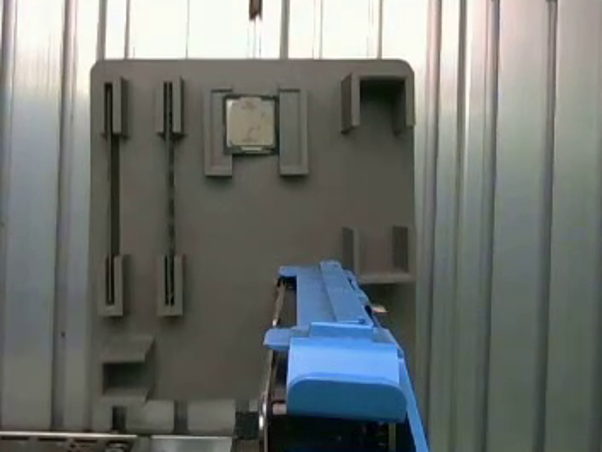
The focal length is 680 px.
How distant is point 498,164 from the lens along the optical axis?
45.0 cm

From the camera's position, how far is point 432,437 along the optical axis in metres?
0.46

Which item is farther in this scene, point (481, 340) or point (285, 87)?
point (481, 340)

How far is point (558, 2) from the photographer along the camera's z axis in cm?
44.8

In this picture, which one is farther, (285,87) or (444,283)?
(444,283)

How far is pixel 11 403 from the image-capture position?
43.4 centimetres

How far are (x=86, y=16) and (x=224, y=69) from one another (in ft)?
0.32

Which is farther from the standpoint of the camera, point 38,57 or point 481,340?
point 481,340

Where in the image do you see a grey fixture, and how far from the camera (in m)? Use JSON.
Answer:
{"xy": [251, 256], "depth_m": 0.433}

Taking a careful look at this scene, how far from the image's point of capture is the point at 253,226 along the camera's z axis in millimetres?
432

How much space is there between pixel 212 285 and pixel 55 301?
4.01 inches

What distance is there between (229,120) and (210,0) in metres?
0.08

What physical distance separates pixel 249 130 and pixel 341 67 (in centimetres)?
7.3

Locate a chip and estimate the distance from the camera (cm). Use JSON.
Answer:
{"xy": [248, 125], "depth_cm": 42.1}

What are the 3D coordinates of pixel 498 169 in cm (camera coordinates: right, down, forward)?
(13.2, -3.8, 45.0)

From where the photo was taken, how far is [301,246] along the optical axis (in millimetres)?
435

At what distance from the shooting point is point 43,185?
16.87 inches

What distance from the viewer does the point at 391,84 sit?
411 mm

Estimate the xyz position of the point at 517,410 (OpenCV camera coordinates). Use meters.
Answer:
(0.144, 0.122, 0.460)
